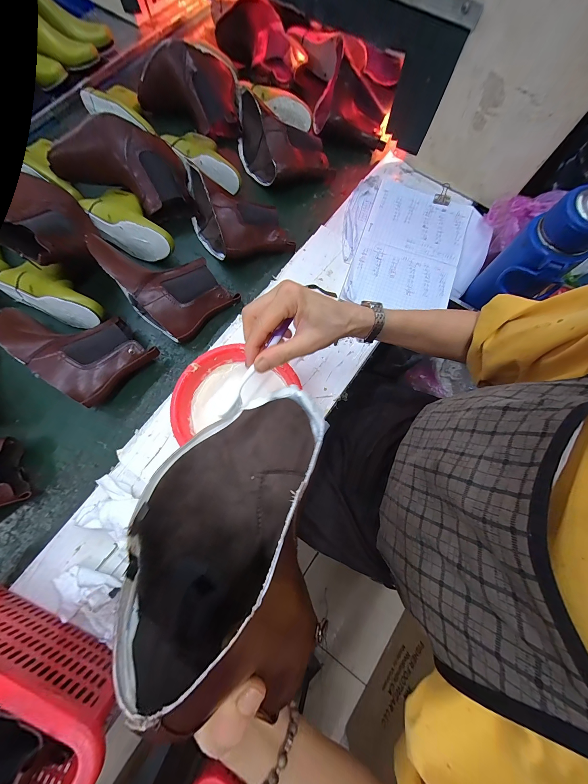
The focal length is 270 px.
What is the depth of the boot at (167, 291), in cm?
50.7
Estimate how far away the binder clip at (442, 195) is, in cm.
57.5
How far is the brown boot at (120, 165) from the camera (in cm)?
53.9
